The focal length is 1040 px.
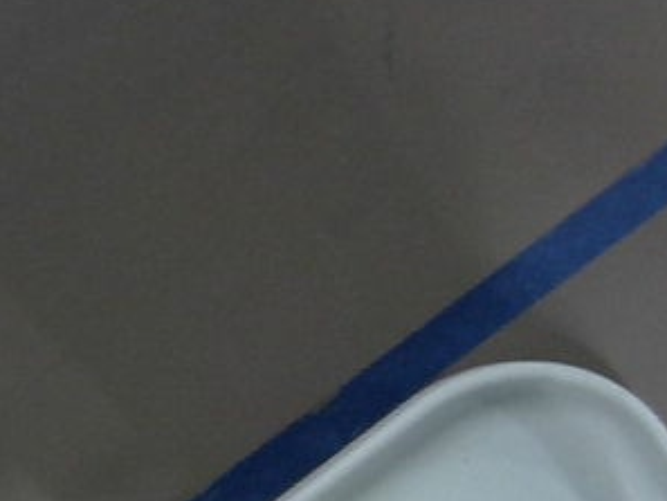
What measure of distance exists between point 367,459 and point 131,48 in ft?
0.28

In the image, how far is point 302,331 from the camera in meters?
0.20

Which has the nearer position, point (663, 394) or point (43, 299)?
point (43, 299)

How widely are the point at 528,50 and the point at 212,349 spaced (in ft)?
0.26

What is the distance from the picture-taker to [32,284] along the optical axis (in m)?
0.19

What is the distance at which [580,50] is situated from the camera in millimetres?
198

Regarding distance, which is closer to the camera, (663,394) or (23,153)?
(23,153)

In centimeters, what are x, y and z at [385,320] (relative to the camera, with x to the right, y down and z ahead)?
(1.0, 1.3, 19.7)

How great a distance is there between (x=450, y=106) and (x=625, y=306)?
5.2 cm

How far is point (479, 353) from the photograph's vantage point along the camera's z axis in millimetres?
200

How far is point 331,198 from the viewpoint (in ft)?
0.64

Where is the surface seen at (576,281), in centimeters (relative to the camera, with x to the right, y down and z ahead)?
(4.6, 0.6, 20.2)

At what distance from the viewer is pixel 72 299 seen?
0.19 metres

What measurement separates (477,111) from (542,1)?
0.074ft

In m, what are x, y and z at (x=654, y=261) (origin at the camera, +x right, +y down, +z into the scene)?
(0.062, 0.002, 0.204)

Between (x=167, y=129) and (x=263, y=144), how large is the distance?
1.7 cm

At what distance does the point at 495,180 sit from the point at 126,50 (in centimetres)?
7.1

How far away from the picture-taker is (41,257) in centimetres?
18.6

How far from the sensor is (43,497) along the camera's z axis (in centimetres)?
19.0

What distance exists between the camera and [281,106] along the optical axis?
19.1 centimetres
